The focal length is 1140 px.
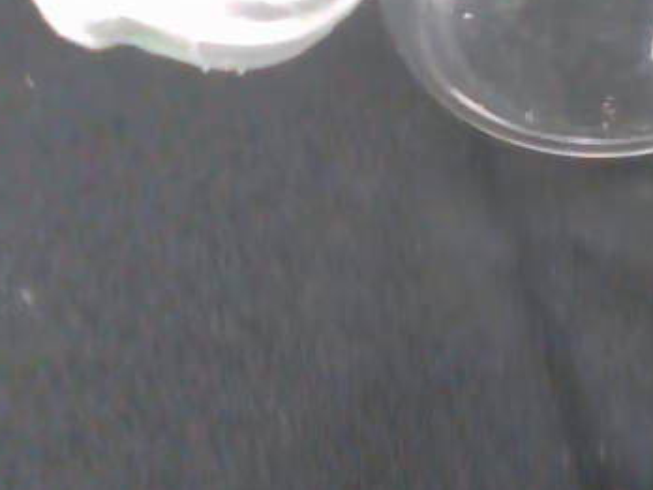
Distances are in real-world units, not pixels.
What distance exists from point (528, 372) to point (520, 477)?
15 mm

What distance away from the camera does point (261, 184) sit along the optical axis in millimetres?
180

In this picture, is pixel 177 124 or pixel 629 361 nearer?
pixel 629 361

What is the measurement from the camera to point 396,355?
6.16 inches

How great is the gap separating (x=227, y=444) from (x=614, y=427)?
1.96 inches

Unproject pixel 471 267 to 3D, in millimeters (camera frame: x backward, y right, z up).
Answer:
(-164, 21, -3)

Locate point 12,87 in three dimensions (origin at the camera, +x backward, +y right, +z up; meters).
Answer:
(-0.204, -0.054, 0.027)

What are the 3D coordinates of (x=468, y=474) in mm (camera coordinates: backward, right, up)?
(-144, 18, -29)

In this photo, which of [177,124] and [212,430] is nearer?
[212,430]

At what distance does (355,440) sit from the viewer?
5.87 inches

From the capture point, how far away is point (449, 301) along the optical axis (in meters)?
0.161

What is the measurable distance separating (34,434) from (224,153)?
54 millimetres

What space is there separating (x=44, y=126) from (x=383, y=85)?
57mm

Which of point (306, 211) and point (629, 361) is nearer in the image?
point (629, 361)

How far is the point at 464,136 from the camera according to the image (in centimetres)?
18.1

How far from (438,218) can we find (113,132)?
0.191 ft

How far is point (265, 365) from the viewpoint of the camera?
159mm

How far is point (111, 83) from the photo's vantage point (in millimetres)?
201

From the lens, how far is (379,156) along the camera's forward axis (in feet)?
0.592

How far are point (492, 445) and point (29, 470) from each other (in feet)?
0.196

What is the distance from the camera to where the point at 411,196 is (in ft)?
0.572
